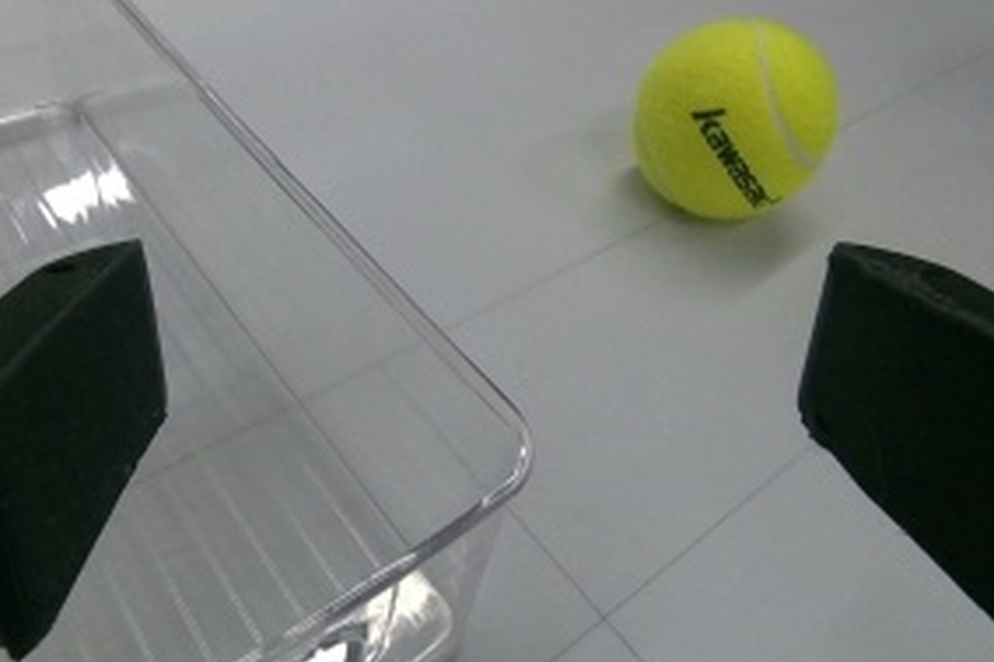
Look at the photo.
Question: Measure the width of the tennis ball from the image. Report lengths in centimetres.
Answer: Roughly 6.2 cm

